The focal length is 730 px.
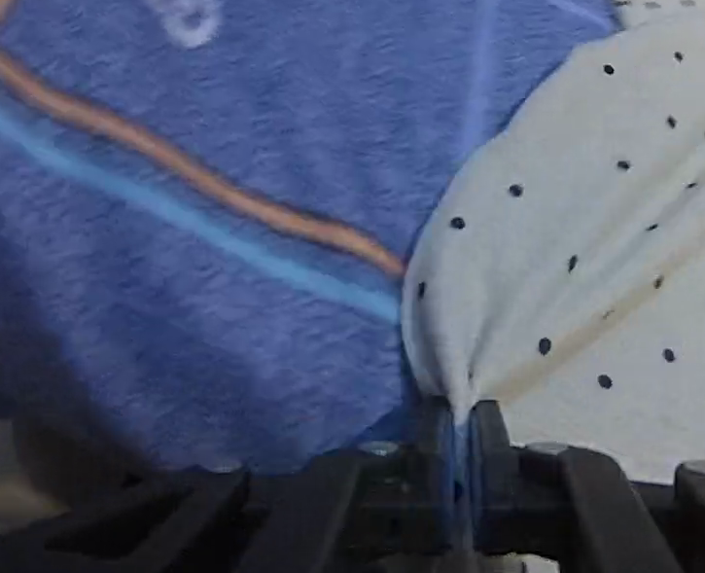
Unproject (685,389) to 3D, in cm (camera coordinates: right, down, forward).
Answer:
(9.5, 3.1, 19.1)

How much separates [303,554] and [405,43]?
0.190 meters

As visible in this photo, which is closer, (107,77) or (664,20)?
(107,77)

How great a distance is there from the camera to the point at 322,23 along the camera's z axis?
0.219 m

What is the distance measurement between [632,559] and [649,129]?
194 mm

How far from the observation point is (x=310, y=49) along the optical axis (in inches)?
8.36

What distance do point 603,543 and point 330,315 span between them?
0.112 metres

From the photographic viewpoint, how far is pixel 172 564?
2.85 inches

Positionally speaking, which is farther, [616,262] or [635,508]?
[616,262]

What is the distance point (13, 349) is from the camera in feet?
0.563

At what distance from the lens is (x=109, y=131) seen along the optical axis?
172mm

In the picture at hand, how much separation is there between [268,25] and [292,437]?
0.396ft

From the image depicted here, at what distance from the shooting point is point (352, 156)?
0.202 meters

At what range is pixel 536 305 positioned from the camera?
186 millimetres

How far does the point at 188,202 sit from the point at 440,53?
0.107 m

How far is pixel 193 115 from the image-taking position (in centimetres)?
18.5

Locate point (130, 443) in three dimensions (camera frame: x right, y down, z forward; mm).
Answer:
(-56, 39, 173)

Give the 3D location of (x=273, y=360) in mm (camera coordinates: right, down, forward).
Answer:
(-19, 18, 172)

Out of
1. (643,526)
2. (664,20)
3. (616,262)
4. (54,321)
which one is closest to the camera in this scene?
(643,526)

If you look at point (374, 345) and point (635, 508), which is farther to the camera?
point (374, 345)

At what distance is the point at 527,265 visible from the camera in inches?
7.54

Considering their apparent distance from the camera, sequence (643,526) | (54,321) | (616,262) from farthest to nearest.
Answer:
(616,262) > (54,321) > (643,526)

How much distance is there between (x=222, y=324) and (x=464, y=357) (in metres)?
0.058
